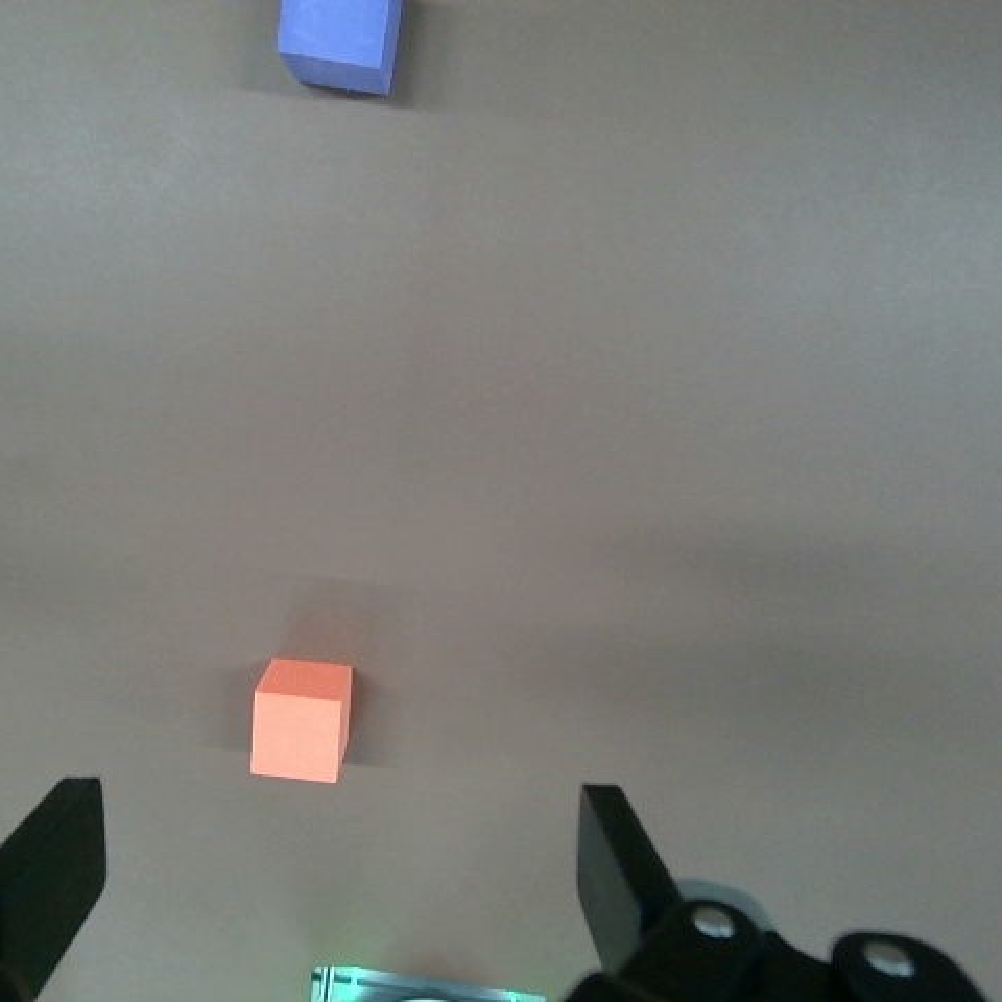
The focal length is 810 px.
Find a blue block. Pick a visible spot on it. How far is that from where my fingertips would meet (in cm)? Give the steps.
Where the fingertips would meet: at (348, 798), depth ≈ 16.4 cm
Blue block: at (339, 42), depth ≈ 44.7 cm
Ahead = object depth − fingertip depth = 44.7 − 16.4 = 28.3 cm
Right of the fingertips ≈ -2.4 cm
Down from the fingertips ≈ -31.7 cm
Distance = √(ahead² + right² + down²) = √(28.3² + (-2.4)² + (-31.7)²) = 42.6 cm
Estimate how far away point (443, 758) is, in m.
0.613
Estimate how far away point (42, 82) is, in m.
0.516
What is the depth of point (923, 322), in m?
0.518
